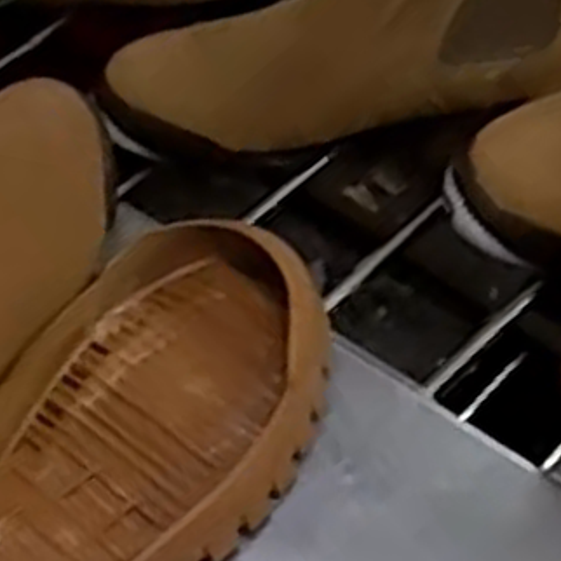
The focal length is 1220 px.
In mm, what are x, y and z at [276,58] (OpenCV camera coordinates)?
(-3, -116, 645)

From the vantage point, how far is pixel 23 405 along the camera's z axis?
51.4 centimetres

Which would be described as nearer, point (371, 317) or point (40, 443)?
point (40, 443)

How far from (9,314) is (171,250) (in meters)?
0.09

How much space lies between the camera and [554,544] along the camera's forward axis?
19.59 inches

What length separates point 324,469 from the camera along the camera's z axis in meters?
0.52

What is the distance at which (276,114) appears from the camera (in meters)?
0.65

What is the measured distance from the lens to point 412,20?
2.058 ft

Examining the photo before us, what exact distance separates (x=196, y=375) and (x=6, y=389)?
0.09m

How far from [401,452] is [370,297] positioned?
0.39 metres

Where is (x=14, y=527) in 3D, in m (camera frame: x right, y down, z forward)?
(-0.106, 0.098, 0.478)

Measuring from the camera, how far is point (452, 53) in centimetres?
64.5

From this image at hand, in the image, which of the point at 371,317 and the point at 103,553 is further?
the point at 371,317

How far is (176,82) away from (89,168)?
0.11 meters

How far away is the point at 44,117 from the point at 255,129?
0.422ft

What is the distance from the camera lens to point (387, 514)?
19.93 inches

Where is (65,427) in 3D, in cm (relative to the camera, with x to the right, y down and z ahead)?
(-9.2, 6.3, 51.6)

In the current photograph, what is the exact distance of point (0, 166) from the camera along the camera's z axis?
0.55m

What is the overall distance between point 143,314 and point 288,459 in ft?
0.34

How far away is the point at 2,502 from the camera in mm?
487
